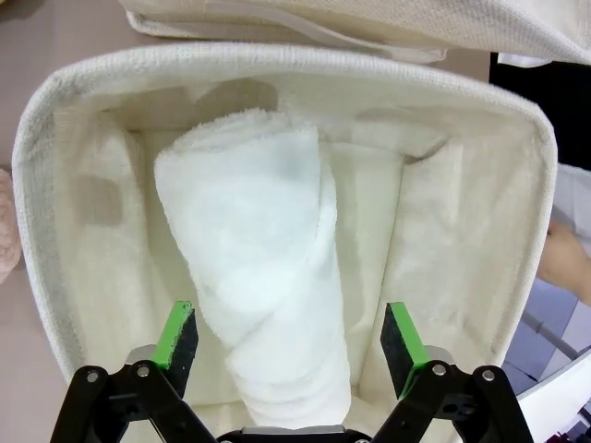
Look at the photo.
the fluffy white towel roll @ <263, 278> distance to camera	0.14 m
depth order the spot at pixel <260, 183> vs the spot at pixel <486, 163> - farther	the spot at pixel <486, 163>
deeper of the spot at pixel <401, 126> and the spot at pixel <404, 63>	the spot at pixel <401, 126>
farther-by the spot at pixel <148, 281> vs the spot at pixel <312, 289>	0.04 m
